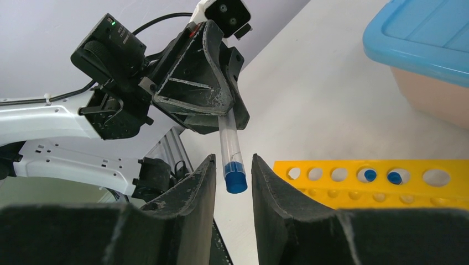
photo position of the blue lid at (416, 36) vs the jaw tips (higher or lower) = Higher.
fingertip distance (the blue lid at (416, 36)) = 0.264m.
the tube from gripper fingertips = 0.003m.
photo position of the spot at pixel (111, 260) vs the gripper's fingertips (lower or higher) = Lower.
